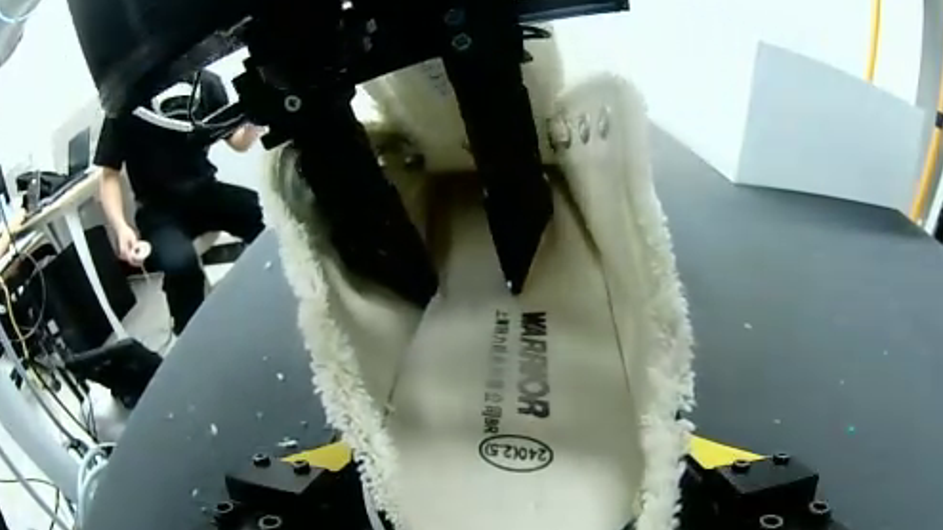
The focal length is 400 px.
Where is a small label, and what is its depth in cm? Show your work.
Pixel: (508, 452)
Endpoints: (481, 453), (552, 453)
Apparent span = 552 - 481 = 71 px
Actual span: about 1.8 cm
Distance from the camera = focal length * actual span / apparent span = 400 * 1.8 / 71 = 10.1 cm
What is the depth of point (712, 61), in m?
0.328
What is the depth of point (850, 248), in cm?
24.3
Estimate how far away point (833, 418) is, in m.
0.123
